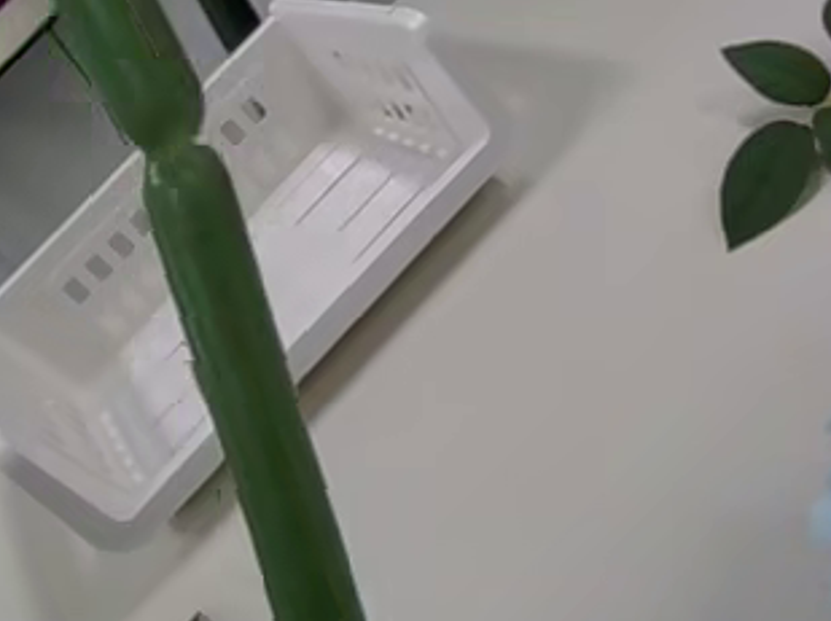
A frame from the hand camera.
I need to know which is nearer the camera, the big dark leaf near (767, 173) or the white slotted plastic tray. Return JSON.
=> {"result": "big dark leaf"}
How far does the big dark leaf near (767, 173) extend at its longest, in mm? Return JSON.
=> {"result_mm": 59}
